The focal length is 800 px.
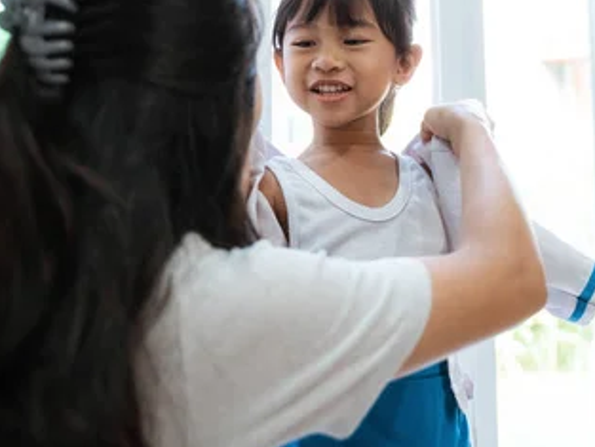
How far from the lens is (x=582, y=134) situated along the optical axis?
69.8 inches

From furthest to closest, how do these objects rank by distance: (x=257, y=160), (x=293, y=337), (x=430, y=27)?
(x=430, y=27), (x=257, y=160), (x=293, y=337)

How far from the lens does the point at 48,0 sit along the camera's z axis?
599 millimetres

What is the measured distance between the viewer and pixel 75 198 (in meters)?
0.60

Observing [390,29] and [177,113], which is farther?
[390,29]

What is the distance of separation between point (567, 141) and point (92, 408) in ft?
4.75

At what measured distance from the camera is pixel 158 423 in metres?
0.61

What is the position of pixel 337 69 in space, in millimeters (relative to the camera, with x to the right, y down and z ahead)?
(49, -189, 967)

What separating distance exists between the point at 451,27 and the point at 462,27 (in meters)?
0.03

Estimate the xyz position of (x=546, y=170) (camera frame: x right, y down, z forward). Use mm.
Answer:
(554, -118, 1735)

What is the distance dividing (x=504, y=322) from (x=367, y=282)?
5.8 inches

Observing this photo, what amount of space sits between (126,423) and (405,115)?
3.33ft

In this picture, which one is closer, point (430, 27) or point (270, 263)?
point (270, 263)

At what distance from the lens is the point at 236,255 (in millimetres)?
618

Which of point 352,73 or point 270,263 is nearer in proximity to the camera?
point 270,263

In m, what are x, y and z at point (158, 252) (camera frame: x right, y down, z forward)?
(-0.10, 0.02, 0.60)

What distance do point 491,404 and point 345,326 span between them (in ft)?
3.17

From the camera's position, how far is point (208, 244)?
0.64m

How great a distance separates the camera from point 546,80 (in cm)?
172

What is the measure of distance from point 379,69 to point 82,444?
0.60 m

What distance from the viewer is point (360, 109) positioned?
101 centimetres

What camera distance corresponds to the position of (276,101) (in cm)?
128

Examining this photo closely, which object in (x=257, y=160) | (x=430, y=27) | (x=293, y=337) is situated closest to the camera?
(x=293, y=337)
